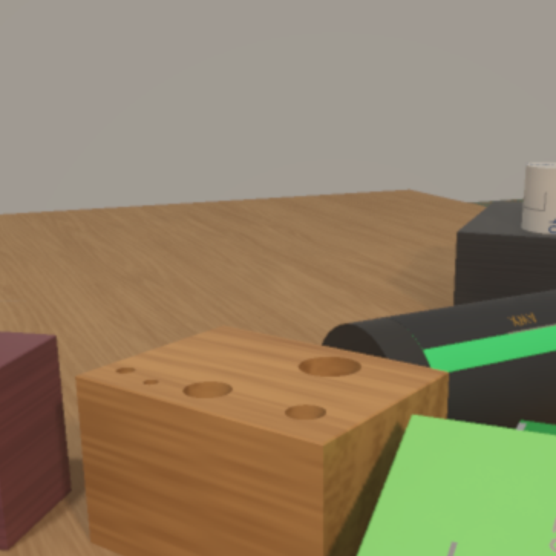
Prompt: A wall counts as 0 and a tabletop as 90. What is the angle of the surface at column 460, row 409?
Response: 8°

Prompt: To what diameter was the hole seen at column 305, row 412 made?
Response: 1.1 cm

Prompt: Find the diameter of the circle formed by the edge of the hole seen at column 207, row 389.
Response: 1.4 cm

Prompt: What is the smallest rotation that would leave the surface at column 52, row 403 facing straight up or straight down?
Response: 90°

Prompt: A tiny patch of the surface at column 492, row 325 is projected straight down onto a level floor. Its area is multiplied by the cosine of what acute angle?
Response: 27°

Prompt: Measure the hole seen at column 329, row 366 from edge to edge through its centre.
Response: 2.0 cm

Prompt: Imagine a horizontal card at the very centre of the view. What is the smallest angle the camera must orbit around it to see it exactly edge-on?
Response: 13°

